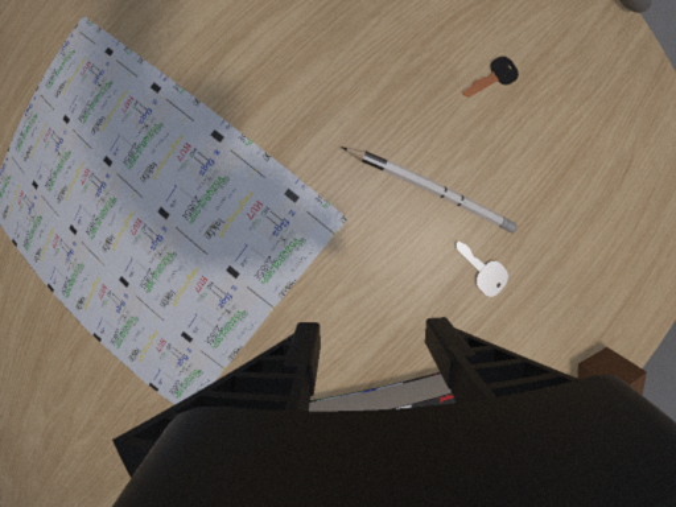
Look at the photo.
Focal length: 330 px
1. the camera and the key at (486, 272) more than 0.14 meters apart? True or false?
true
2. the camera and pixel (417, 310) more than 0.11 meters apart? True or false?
true
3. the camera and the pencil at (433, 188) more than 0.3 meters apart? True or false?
false
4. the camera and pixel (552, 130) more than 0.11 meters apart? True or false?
true
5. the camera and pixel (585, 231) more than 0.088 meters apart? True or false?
true
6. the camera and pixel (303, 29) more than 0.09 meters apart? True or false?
true
